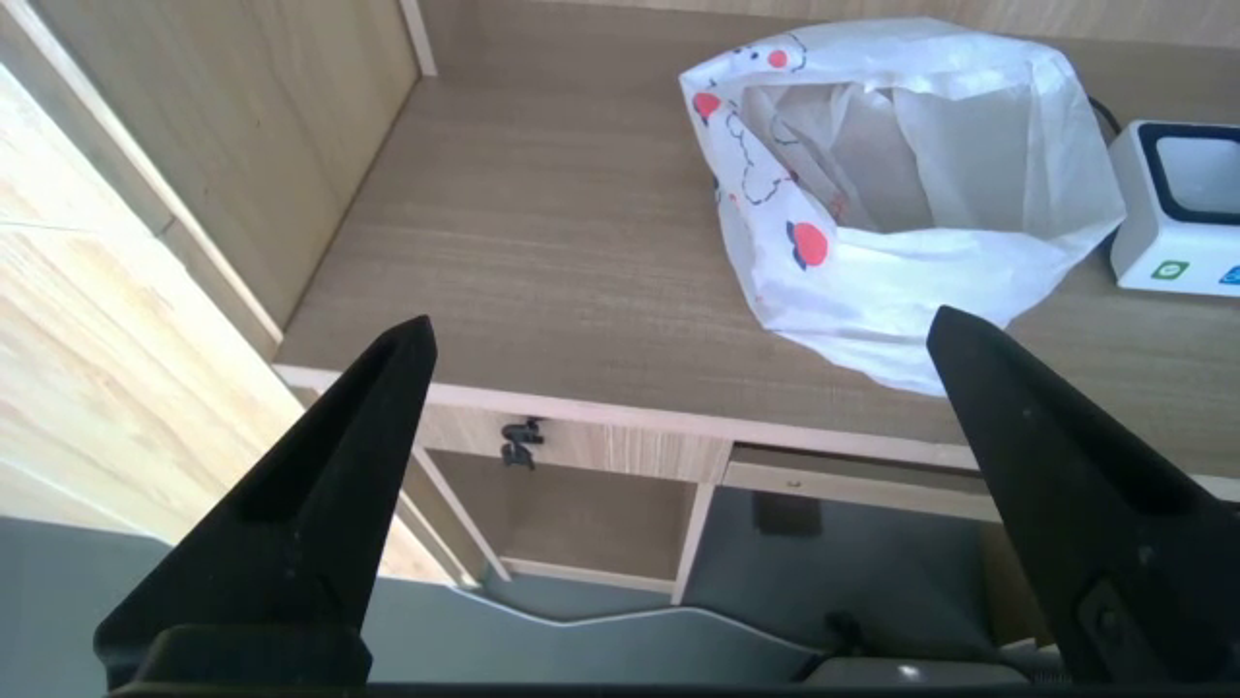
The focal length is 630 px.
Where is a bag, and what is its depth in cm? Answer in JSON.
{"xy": [901, 138], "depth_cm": 52.3}
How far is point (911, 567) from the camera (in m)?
1.022
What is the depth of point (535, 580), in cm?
101.0
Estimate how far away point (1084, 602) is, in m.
0.083
